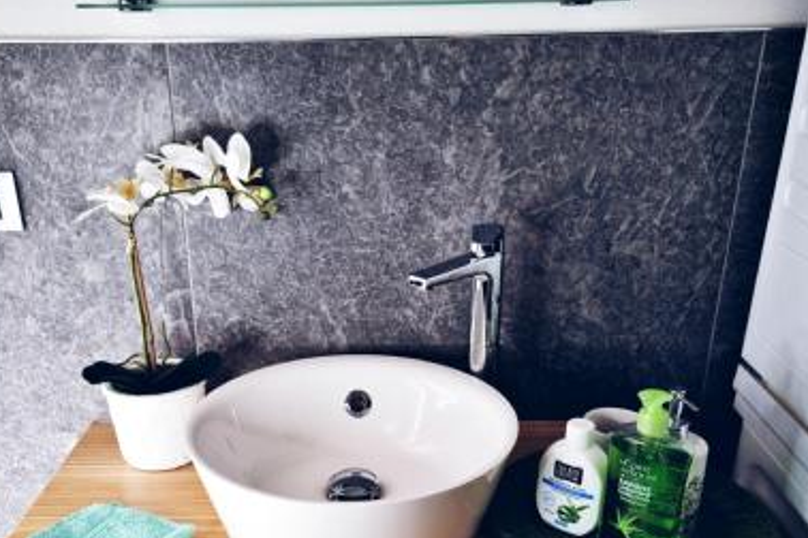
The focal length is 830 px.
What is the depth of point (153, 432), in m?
1.129
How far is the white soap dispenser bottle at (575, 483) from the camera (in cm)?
95.0
